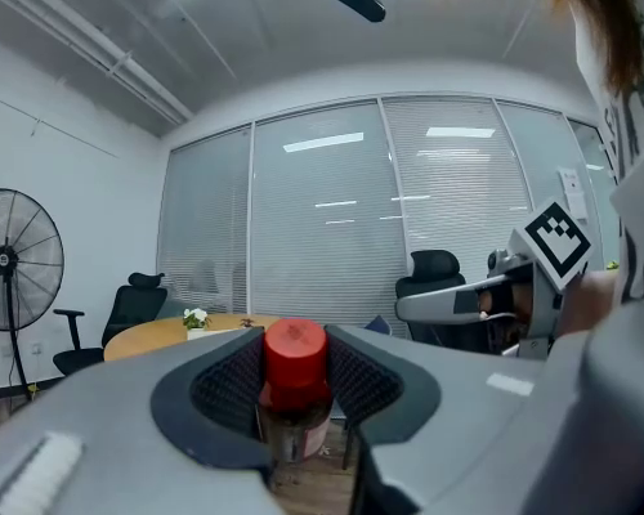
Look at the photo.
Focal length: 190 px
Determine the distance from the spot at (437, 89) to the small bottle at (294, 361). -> 2.12 m
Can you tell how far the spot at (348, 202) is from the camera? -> 1.32 m
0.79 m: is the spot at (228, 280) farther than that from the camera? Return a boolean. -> true
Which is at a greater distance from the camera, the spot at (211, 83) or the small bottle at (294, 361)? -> the spot at (211, 83)
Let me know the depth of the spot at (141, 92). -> 0.95 m
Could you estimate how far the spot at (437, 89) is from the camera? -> 1.21 m
